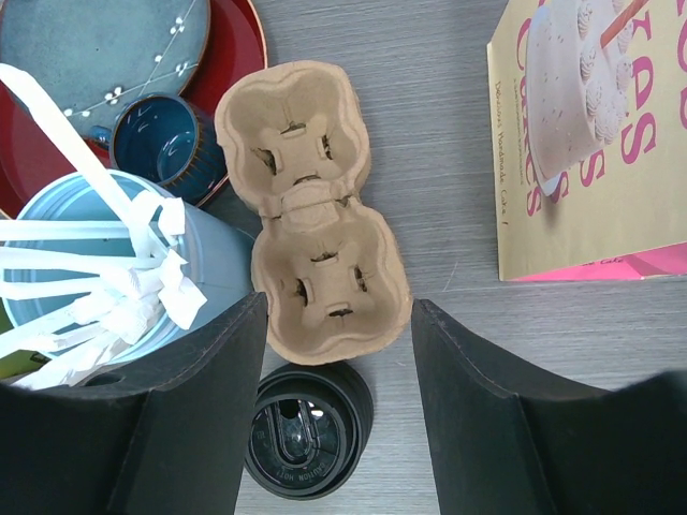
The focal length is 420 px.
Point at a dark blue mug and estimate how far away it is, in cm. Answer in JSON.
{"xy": [166, 141], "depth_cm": 37.0}
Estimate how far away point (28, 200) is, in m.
0.398
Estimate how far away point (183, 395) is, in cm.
7.3
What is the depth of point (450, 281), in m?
0.343
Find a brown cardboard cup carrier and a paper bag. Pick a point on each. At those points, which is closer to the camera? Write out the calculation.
Brown cardboard cup carrier: pixel (310, 215), depth: about 28.8 cm
Paper bag: pixel (589, 141), depth: about 21.1 cm
Comparison: 21.1 < 28.8
Closer: paper bag
